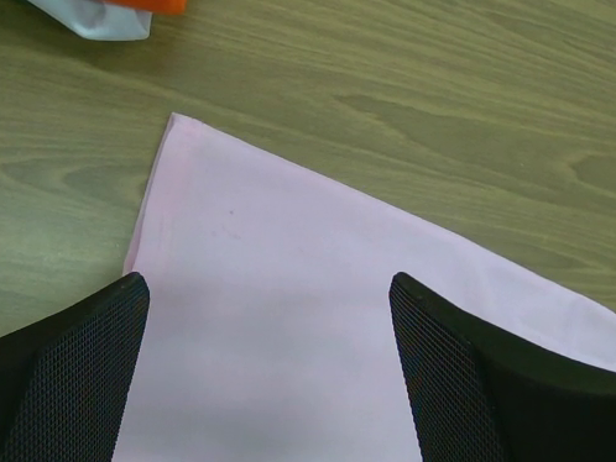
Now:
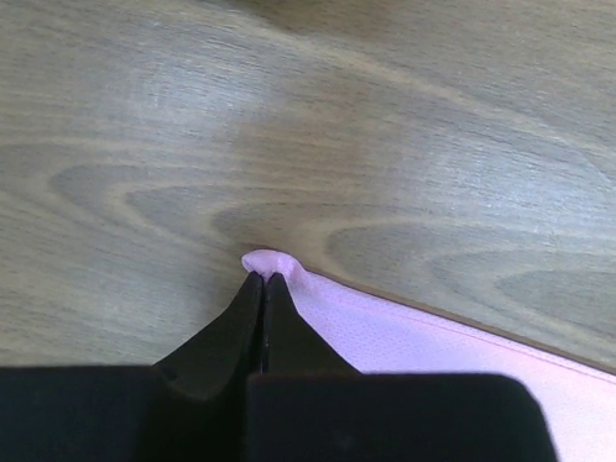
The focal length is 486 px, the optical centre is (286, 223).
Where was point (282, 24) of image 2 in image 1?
[100, 66]
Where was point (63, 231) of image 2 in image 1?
out of view
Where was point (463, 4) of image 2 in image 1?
[201, 57]
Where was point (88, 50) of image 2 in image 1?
out of view
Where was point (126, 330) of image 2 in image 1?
[2, 257]
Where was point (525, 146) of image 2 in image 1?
[246, 129]
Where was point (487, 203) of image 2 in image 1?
[231, 161]
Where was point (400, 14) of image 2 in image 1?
[167, 62]
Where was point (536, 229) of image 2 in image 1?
[260, 174]
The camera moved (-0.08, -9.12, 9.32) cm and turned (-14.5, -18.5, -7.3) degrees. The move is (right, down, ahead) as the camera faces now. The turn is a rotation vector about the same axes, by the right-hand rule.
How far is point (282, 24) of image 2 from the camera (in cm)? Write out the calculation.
Same point in image 1: (100, 66)
Lens distortion: small
Without the rotation = (100, 66) rotated by (14.5, 18.5, 7.3) degrees = (284, -85)
Shift in y = -85 - 24 = -109 px
Pixels from centre = -85 - 223 = -308 px
Depth = (focal length × move down - pixels from centre × move ahead) / shift = (486 × (-9.12) - (-308) × 9.32) / (-109) = (-4432.32 - (-2870.56)) / (-109) = -1561.76 / (-109) = 14.3 cm
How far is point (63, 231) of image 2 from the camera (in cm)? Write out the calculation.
Same point in image 1: out of view, so can't triangulate
Depth ≈ 15.0 cm
